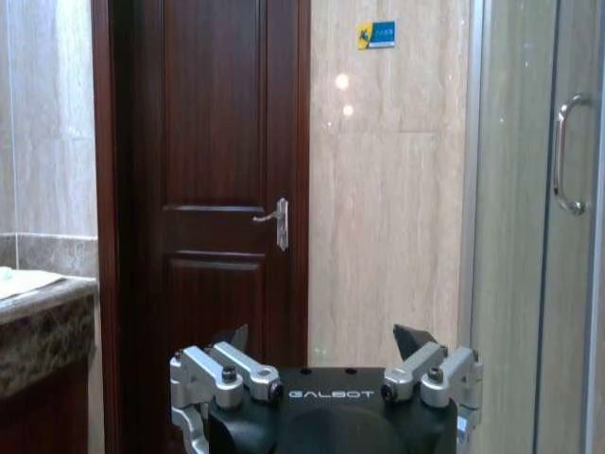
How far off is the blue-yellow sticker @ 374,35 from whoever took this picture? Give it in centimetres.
101.6 centimetres.
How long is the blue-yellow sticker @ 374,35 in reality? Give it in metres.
0.120 metres.
